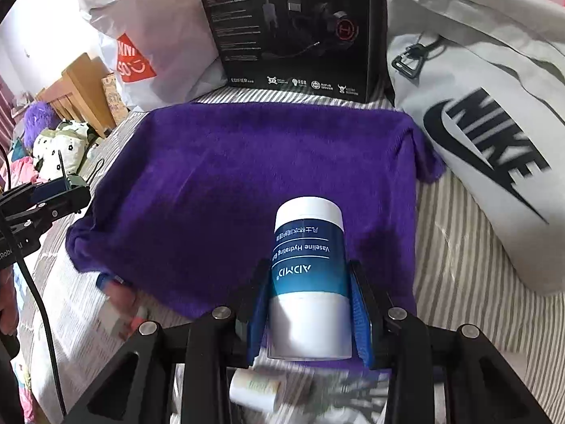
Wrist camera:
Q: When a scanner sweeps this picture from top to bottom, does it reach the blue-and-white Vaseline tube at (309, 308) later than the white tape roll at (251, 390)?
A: no
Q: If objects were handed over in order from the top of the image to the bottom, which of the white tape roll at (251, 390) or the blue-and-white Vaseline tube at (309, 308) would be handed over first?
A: the blue-and-white Vaseline tube
